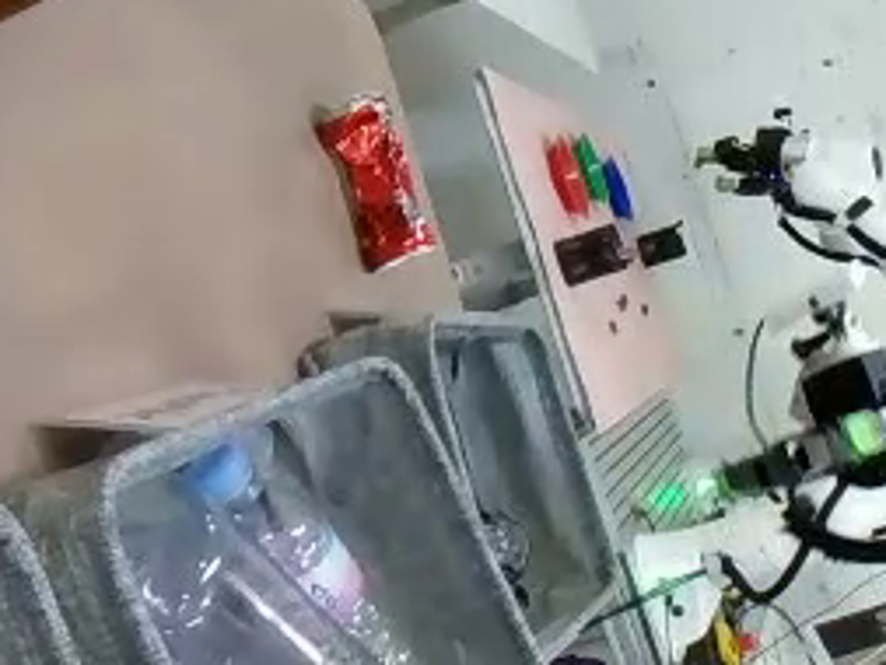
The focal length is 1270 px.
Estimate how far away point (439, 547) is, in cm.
66.6
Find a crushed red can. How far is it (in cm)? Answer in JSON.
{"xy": [355, 131], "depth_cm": 88.9}
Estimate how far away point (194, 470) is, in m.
0.557
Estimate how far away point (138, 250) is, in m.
0.611
